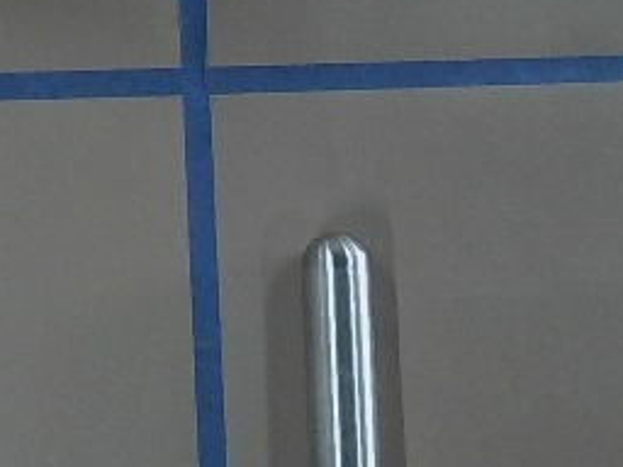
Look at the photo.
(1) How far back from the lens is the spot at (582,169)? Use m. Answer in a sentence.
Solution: Relative to the camera, the spot at (582,169) sits at a depth of 0.419 meters.
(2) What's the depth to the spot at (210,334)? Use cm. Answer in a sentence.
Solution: In camera coordinates, the spot at (210,334) has a depth of 39.8 centimeters.
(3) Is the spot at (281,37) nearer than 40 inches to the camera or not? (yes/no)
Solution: Yes
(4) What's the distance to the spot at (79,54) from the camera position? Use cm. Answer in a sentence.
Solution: Along the camera's viewing axis, the spot at (79,54) is 39.2 centimeters out.
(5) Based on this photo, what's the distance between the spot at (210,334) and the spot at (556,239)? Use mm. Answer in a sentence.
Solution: Between the spot at (210,334) and the spot at (556,239), the distance is 131 millimeters.
